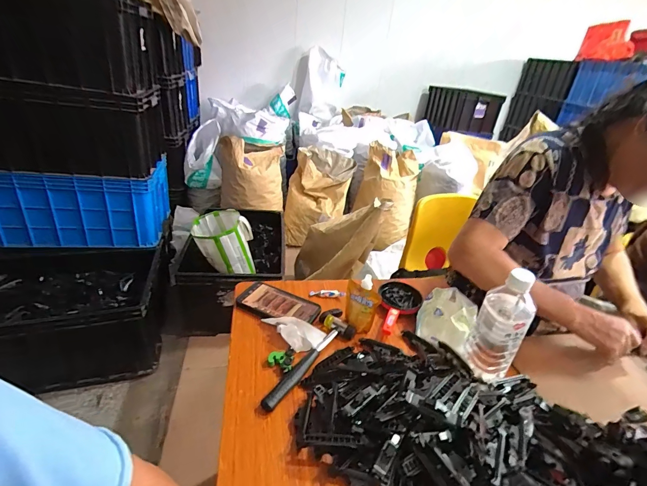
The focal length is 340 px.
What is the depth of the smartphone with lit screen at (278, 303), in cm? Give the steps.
Edges: (241, 293), (314, 321)
Actual size: about 15.6 cm
Apparent size = sqrt((314 - 241)^2 + (321 - 293)^2) = 78 px
Distance = focal length * actual size / apparent size = 340 * 15.6 / 78 = 68.0 cm
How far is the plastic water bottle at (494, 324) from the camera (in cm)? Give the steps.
Edges: (528, 270), (475, 376)
Actual size: about 18.8 cm
Apparent size = sqrt((528 - 475)^2 + (376 - 270)^2) = 119 px
Distance = focal length * actual size / apparent size = 340 * 18.8 / 119 = 53.7 cm
